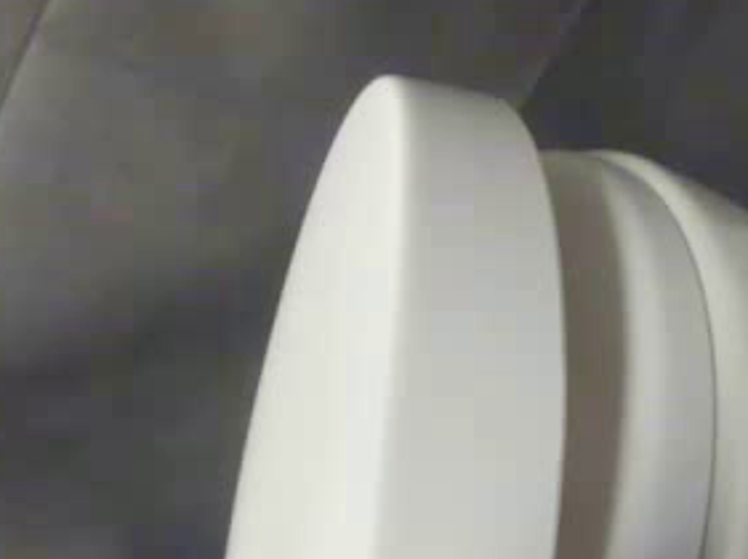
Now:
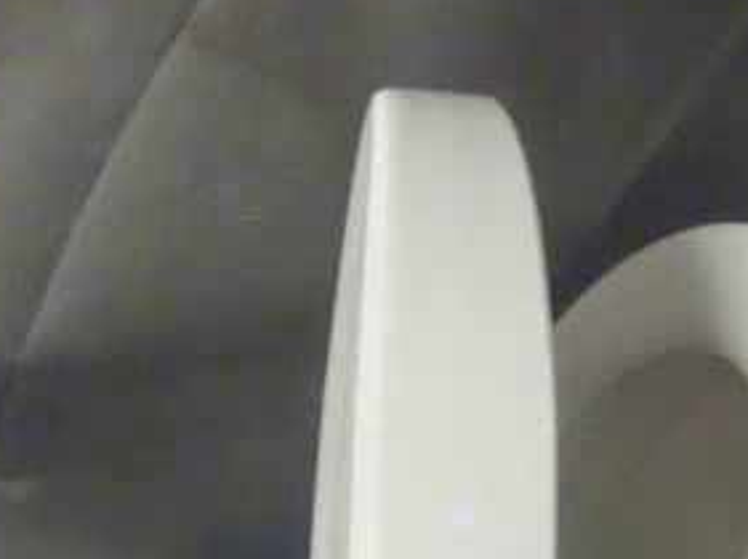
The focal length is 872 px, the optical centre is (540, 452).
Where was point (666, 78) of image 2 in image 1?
[532, 25]
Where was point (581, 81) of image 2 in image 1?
[446, 39]
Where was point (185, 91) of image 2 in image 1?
[45, 93]
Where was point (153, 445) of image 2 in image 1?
[65, 450]
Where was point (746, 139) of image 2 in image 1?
[626, 80]
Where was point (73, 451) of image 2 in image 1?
out of view
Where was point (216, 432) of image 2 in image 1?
[124, 431]
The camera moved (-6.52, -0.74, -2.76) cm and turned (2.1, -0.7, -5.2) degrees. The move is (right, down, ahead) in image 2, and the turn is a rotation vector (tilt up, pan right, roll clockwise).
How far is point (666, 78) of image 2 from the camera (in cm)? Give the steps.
In image 1: (532, 25)
Lens distortion: too large to triangulate
Depth ~ 62.6 cm
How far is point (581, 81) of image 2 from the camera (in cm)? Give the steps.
In image 1: (446, 39)
Lens distortion: too large to triangulate
Depth ~ 61.6 cm
